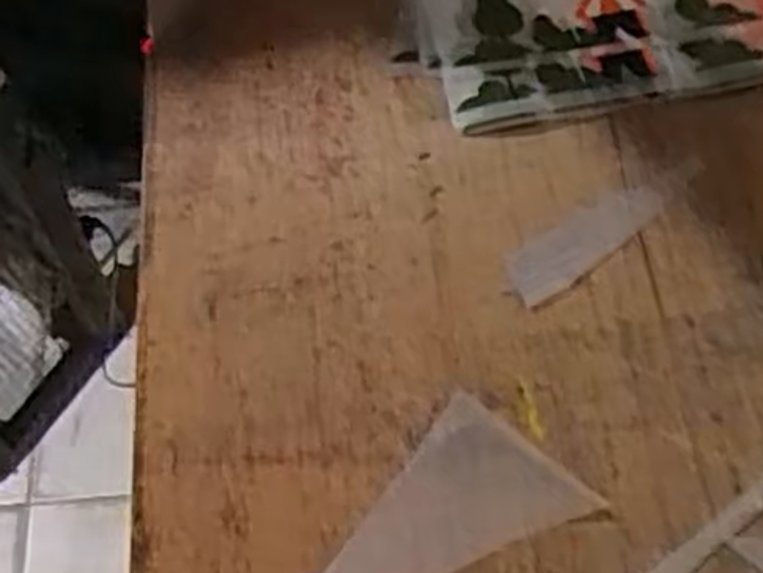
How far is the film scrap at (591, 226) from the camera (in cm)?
65.7
